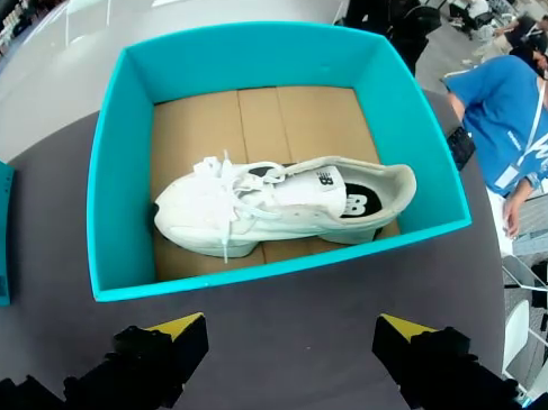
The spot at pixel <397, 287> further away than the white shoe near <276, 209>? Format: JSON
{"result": true}

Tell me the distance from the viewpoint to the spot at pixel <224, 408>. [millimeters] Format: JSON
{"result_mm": 232}

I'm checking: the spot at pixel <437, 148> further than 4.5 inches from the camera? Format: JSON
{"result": true}

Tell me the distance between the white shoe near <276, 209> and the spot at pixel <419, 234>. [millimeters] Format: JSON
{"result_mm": 131}

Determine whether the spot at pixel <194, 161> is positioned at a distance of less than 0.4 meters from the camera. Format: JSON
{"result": true}

